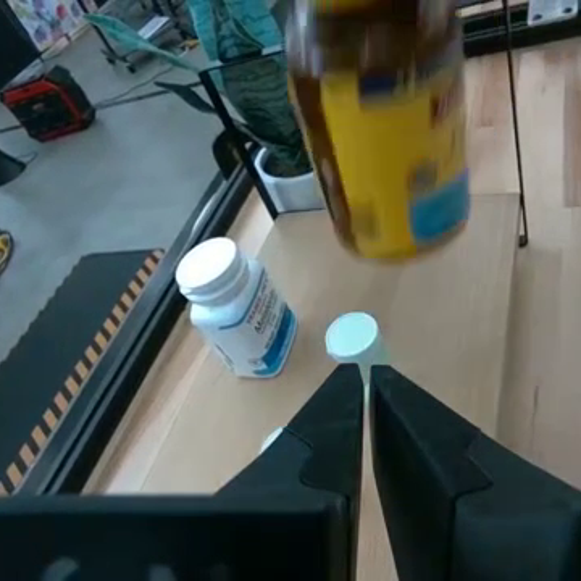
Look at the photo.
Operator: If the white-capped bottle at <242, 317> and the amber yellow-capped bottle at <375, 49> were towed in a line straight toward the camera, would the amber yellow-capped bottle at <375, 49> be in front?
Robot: yes
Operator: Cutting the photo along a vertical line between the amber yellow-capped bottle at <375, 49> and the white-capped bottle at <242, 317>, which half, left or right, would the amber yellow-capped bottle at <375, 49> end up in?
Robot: right
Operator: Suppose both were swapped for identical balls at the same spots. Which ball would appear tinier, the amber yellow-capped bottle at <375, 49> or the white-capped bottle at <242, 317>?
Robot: the white-capped bottle
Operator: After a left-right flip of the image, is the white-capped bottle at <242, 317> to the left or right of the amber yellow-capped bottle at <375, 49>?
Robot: right
